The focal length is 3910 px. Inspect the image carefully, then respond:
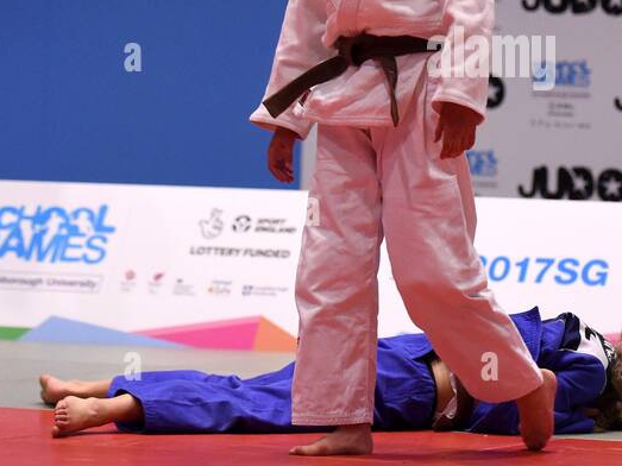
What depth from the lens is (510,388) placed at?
356 inches

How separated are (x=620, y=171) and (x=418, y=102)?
9.78 metres

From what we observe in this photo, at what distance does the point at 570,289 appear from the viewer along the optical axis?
45.9 feet

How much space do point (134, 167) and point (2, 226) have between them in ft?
13.8

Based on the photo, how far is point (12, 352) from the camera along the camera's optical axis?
1423 cm

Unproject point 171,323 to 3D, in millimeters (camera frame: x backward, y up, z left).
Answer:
(-14925, -345, 528)

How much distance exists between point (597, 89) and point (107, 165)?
273 cm

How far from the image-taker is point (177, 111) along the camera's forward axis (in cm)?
1982

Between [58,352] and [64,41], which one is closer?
[58,352]

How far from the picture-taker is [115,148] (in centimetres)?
1997

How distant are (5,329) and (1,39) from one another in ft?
16.1

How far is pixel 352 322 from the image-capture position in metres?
9.00

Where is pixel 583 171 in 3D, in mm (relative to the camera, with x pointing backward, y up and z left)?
(-18756, 293, -1308)

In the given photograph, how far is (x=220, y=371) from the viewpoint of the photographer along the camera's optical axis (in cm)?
1299

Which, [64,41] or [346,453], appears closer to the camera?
[346,453]

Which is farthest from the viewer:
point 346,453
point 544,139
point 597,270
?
point 544,139

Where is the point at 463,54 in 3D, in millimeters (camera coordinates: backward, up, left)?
(-8689, 398, -338)

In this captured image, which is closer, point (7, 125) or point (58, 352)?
point (58, 352)

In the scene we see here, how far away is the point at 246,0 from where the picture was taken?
1959cm

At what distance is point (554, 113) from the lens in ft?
61.7

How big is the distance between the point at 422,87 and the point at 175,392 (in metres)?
1.19

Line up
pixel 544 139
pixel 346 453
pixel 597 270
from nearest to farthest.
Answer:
pixel 346 453, pixel 597 270, pixel 544 139

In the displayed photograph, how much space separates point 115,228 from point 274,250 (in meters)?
0.84
